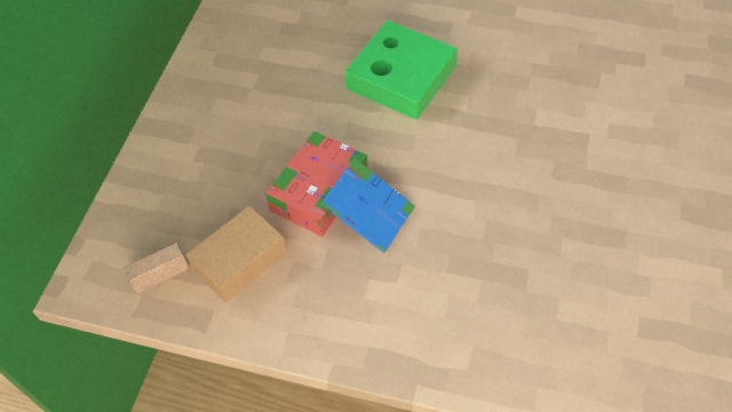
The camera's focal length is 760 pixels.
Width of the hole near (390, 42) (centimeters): 2.4
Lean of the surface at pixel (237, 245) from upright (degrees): 90
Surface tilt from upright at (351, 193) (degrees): 63
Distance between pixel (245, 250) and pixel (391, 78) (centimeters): 34.6
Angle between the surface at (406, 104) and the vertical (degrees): 1
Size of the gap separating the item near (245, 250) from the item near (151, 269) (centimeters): 0.6
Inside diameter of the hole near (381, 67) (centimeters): 3.2
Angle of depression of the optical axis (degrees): 57
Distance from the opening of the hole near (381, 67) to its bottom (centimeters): 3.0
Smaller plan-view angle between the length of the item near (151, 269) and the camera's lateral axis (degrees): 30
